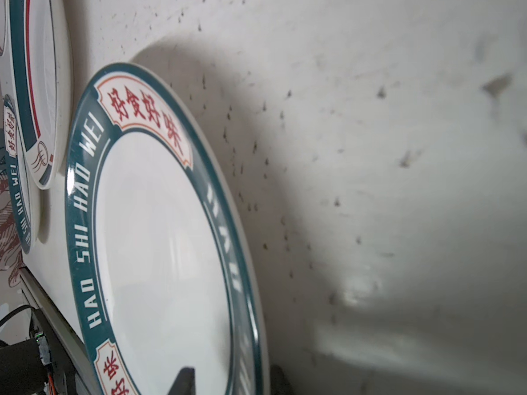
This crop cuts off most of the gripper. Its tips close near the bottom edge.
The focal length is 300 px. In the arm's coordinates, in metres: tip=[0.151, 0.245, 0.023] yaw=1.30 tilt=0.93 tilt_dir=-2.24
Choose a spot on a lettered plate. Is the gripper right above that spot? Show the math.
Lettered plate: at (165, 292)
Spot straight below the gripper: (232, 379)
Gap right in the image ≈ -0.048 m
Gap up in the image ≈ 0.012 m
Image right, in the arm's axes = (cos(yaw), sin(yaw)) = (cos(1.30), sin(1.30)) = (0.267, 0.964)
Image up, in the arm's axes = (-sin(yaw), cos(yaw)) = (-0.964, 0.267)
Move = gap right × image right + gap up × image up = -0.048 × (0.267, 0.964) + 0.012 × (-0.964, 0.267) = (-0.024, -0.043) m
Target = tip + move = (0.151, 0.245) + (-0.024, -0.043) = (0.127, 0.202) m
Length of the move = √((-0.024)² + (-0.043)²) = 0.049 m
Lined up (within 0.02 m)? 0.049 ≥ 0.02, so no
